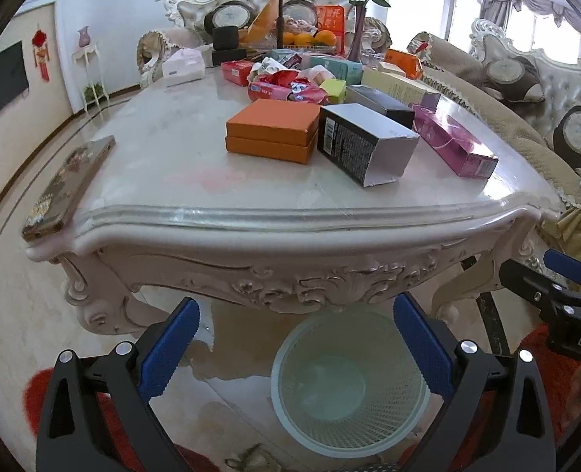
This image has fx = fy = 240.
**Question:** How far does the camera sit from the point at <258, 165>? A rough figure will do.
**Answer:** Around 18 cm.

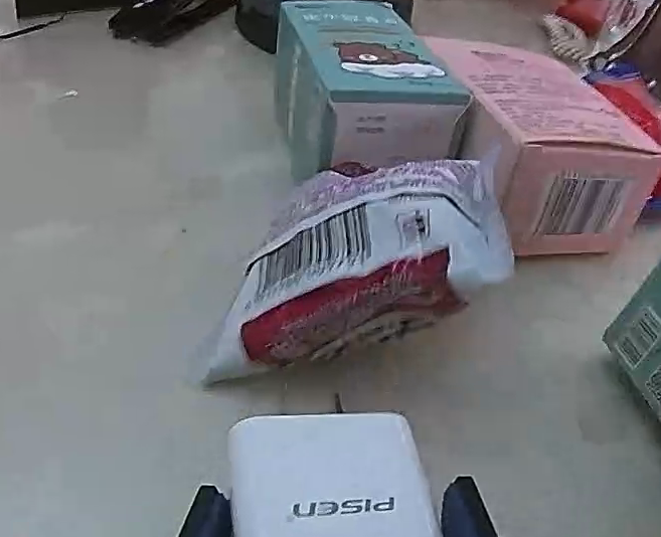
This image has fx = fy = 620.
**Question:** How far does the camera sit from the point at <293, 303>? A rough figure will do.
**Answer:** Around 14 cm.

